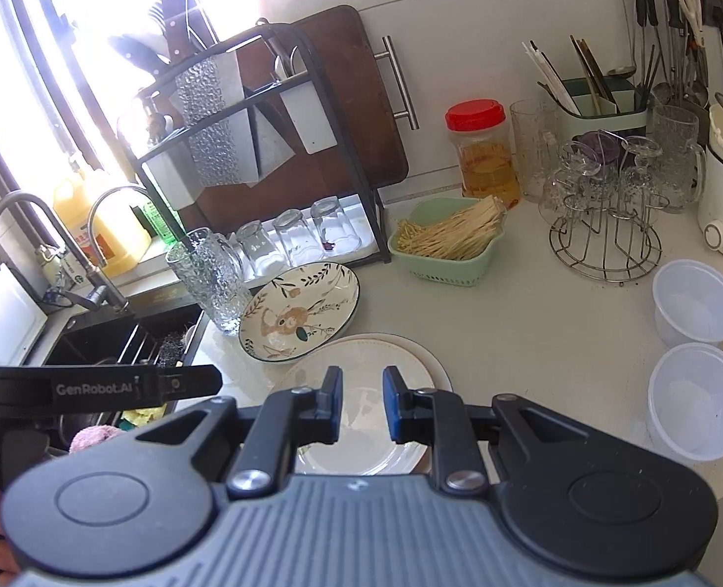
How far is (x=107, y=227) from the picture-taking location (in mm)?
693

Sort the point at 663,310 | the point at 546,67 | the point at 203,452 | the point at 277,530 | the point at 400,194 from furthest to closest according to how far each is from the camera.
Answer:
1. the point at 400,194
2. the point at 546,67
3. the point at 663,310
4. the point at 203,452
5. the point at 277,530

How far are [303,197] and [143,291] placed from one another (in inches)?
19.43

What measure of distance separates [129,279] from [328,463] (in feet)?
2.53

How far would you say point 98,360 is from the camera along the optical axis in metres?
0.84

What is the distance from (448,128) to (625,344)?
0.38 metres

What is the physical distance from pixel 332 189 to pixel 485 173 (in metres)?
0.24

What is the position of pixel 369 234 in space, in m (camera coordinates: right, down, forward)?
(0.013, -0.091, 0.558)

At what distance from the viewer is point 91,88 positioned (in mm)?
582

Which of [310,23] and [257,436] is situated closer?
[257,436]

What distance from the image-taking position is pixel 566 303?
376mm

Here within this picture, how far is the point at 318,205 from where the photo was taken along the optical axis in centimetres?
55.2

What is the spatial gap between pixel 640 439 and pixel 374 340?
0.943 feet

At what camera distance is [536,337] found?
0.36 m

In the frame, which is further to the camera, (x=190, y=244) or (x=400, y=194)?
(x=400, y=194)

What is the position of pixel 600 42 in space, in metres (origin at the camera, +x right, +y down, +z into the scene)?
(0.400, -0.412, 0.398)

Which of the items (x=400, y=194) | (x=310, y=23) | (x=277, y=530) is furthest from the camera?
(x=400, y=194)

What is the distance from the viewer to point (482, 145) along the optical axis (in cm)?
47.4

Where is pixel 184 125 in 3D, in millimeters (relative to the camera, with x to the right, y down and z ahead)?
(-235, -222, 407)

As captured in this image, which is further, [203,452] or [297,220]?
[297,220]

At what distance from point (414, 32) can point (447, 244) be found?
33.1 centimetres

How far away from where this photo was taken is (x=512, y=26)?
1.356ft

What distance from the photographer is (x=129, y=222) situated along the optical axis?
0.77 metres
